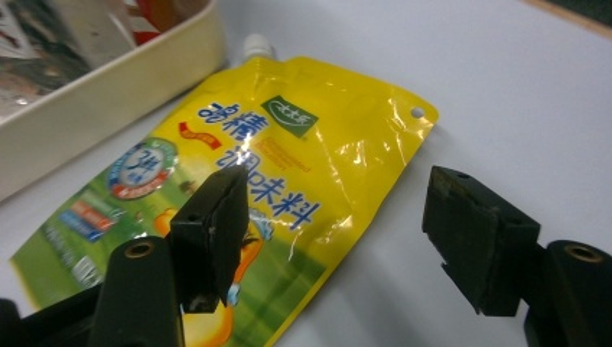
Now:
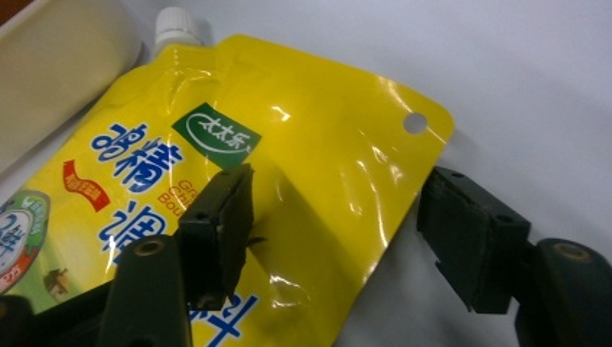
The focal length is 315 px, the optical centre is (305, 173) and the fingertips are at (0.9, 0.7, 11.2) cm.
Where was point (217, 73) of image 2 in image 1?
[286, 78]
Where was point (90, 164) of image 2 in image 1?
[199, 124]
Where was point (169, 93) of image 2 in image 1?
[254, 86]
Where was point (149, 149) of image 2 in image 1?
[246, 117]
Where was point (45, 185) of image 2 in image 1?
[167, 135]
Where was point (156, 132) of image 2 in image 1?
[248, 108]
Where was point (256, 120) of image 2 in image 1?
[314, 108]
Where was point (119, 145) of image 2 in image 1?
[219, 115]
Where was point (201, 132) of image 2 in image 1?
[277, 112]
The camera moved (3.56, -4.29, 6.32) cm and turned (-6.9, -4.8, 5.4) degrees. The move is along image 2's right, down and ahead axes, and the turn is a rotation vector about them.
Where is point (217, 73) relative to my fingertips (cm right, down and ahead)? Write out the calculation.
In image 1: (286, 78)
Lens distortion: small
Corrected for the turn = (286, 78) rotated by (6.9, 4.8, -5.4) degrees = (301, 36)
Parallax in x = 301 − 217 = 84 px
Pixels from centre = 301 − 305 = -4 px
Depth = (focal length × move right − pixels from centre × move ahead) / parallax = (315 × 3.56 − (-4) × 6.32) / 84 = (1121.4 − (-25.28)) / 84 = 1146.68 / 84 = 13.7 cm
Right of the camera = (x − centre x) × depth / focal length = (217 − 305) × 13.7 / 315 = -3.8 cm
Down from the camera = (y − centre y) × depth / focal length = (73 − 173) × 13.7 / 315 = -4.3 cm
Offset = (right, down, depth) − fingertips = (-3.8, -4.3, 13.7) − (0.9, 0.7, 11.2) = (-4.7, -5.0, 2.5) cm
Between the fingers? no
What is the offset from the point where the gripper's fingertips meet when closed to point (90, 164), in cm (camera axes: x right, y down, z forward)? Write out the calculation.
In image 1: (199, 124)
Lens distortion: small
Corrected for the turn = (199, 124) rotated by (6.9, 4.8, -5.4) degrees = (220, 95)
Parallax in x = 220 − 90 = 130 px
Pixels from centre = 220 − 305 = -85 px
Depth = (focal length × move right − pixels from centre × move ahead) / parallax = (315 × 3.56 − (-85) × 6.32) / 130 = (1121.4 − (-537.2)) / 130 = 1658.6 / 130 = 12.8 cm
Right of the camera = (x − centre x) × depth / focal length = (90 − 305) × 12.8 / 315 = -8.7 cm
Down from the camera = (y − centre y) × depth / focal length = (164 − 173) × 12.8 / 315 = -0.4 cm
Offset = (right, down, depth) − fingertips = (-8.7, -0.4, 12.8) − (0.9, 0.7, 11.2) = (-9.6, -1.1, 1.6) cm
Between the fingers? no
